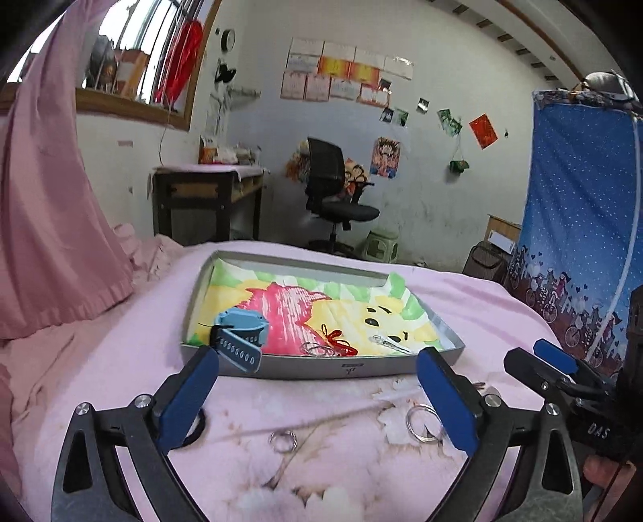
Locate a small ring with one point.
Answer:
(283,440)

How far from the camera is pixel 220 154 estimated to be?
135.5 cm

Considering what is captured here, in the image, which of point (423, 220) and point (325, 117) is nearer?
point (325, 117)

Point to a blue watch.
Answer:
(241, 327)

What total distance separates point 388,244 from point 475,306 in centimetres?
152.4

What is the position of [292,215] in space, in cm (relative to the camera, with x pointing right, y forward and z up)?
(-21.9, 210.8, 57.0)

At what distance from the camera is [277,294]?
0.37 metres

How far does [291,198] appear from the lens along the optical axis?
6.710 feet

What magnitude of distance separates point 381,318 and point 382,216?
1973 millimetres

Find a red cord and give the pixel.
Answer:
(338, 341)

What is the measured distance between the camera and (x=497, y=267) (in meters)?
1.21

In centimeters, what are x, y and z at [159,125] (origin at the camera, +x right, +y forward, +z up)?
(-69.8, 76.3, 68.3)

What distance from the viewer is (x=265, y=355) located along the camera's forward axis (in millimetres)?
207

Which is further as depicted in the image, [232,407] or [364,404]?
[364,404]

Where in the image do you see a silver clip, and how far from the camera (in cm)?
[390,343], 31.7 cm

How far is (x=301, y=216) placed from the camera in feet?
6.96

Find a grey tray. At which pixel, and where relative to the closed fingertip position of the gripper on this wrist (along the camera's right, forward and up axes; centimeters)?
(322,368), offset (0.4, 9.4, -4.8)

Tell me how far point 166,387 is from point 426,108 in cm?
257.5

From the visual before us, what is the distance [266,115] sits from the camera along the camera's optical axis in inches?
67.43

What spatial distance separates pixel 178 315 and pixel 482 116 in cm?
298.2

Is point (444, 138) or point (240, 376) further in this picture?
point (444, 138)

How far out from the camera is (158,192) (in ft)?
2.84
